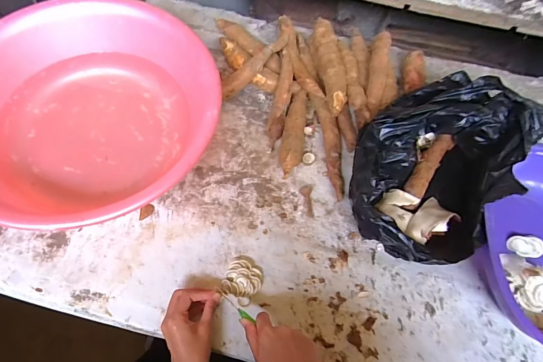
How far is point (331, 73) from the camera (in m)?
0.56
